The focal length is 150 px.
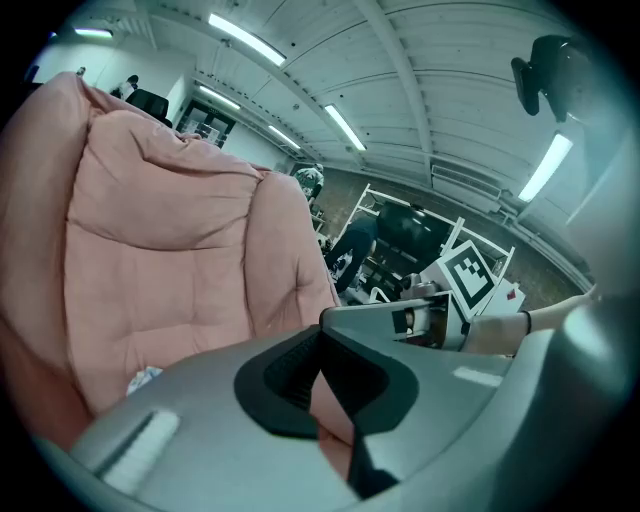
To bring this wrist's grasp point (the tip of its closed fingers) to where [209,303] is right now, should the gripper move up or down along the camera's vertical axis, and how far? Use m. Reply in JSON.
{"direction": "down", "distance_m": 0.045}

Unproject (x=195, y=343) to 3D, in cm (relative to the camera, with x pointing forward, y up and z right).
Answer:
(21.2, -17.1, -23.3)

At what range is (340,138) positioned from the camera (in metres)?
3.089

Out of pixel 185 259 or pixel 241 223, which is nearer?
pixel 185 259

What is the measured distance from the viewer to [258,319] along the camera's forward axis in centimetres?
31.6

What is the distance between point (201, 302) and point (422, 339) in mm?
347

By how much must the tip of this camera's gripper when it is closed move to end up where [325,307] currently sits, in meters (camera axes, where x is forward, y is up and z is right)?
(0.216, -0.068, 0.006)

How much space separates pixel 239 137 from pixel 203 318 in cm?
613.2

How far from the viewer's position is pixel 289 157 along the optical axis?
196.68 inches

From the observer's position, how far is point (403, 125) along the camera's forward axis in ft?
6.436

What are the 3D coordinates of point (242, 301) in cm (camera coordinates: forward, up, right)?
(30.4, -10.7, -16.9)

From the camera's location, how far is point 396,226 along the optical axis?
2.602 metres

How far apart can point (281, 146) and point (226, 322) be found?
238.00 inches

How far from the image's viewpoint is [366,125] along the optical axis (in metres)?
2.483

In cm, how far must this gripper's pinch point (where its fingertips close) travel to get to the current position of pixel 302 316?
21.6

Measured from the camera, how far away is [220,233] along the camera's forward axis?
0.280m

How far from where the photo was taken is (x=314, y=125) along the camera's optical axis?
3313 mm

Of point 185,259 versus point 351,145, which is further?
point 351,145

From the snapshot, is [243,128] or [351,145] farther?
[243,128]

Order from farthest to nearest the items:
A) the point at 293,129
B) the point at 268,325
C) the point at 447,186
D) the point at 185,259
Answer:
the point at 293,129
the point at 447,186
the point at 268,325
the point at 185,259

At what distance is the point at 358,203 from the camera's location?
3384 millimetres

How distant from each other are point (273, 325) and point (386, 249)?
9.800ft

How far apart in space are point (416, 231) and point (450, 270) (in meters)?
2.763

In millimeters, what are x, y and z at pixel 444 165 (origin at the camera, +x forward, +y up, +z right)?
(2058, 1613, 2297)

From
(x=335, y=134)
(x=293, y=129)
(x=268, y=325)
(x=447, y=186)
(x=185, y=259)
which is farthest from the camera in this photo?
(x=293, y=129)

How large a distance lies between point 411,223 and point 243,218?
282.0cm

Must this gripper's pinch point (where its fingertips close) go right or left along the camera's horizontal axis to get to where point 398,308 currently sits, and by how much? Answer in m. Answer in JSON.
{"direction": "right", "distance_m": 0.065}
